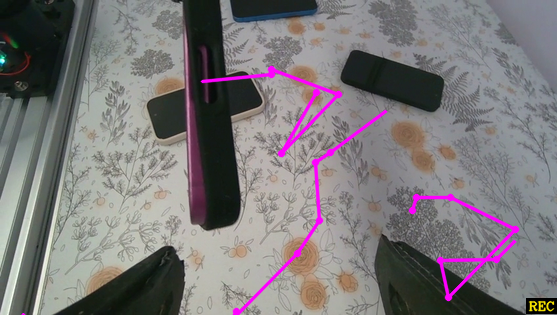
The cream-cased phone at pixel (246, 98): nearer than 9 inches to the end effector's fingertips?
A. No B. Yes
A

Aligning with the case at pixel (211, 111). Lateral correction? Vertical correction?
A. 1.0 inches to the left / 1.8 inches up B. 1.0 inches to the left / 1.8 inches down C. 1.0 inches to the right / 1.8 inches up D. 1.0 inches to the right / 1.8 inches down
A

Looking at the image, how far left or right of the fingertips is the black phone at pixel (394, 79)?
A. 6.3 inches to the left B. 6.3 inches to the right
B

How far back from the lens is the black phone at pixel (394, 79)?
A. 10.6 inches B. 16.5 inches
B

